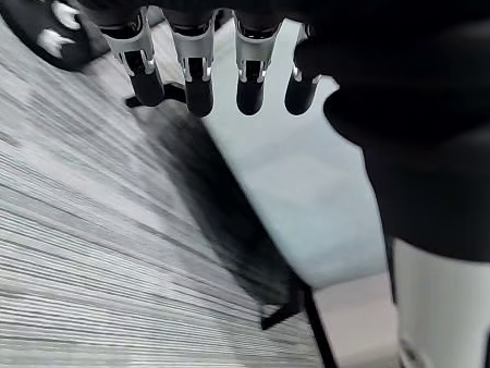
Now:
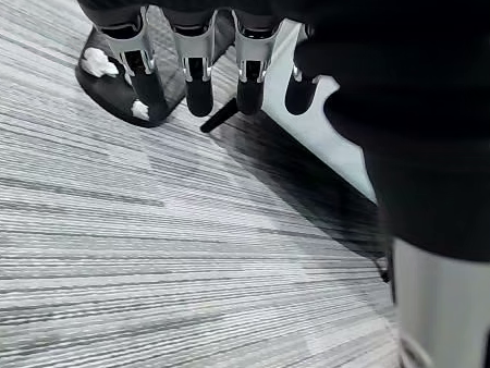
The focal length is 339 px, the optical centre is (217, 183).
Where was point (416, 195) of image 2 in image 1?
on the gripper
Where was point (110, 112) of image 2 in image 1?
[10, 27]
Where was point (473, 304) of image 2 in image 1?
on the gripper
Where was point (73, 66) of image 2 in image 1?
out of view
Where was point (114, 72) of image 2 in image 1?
out of view
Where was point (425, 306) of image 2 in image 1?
on the gripper
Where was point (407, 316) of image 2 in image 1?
on the gripper
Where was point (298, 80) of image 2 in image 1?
on the gripper
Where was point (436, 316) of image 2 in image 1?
on the gripper
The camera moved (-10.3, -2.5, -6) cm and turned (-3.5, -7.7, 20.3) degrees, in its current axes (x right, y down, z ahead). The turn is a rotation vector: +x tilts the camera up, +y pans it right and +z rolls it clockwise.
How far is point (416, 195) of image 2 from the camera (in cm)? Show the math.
In image 1: it moves with the camera, so can't triangulate
Depth by eye ~ 6.4 cm
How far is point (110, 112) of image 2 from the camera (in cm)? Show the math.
In image 1: (10, 27)
Lens distortion: small
With the camera's turn undone = (10, 27) rotated by (3.5, 7.7, -20.3) degrees = (22, 85)
Shift in x = 22 - 110 = -88 px
Pixels from centre = 22 - 217 = -195 px
Depth = (focal length * move right - pixels from centre * move ahead) / shift = (339 * (-10.3) - (-195) * (-6)) / (-88) = (-3491.7 - 1170) / (-88) = -4661.7 / (-88) = 53.0 cm
